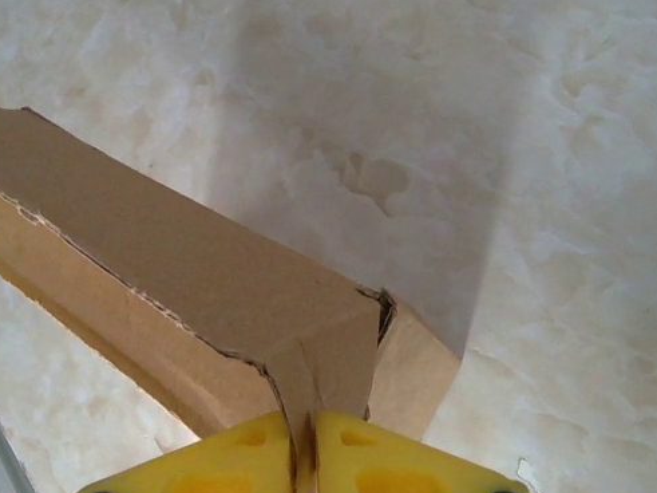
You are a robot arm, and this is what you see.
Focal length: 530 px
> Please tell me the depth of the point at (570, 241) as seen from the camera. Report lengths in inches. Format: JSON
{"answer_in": 9.9}
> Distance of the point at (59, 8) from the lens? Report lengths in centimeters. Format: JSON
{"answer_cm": 43.0}
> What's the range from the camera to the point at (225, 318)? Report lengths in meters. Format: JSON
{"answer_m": 0.089}
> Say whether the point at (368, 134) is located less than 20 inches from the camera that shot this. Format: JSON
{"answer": true}
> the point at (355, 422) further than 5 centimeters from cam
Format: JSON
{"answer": true}
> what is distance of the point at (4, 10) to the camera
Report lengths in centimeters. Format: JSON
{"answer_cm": 45.8}
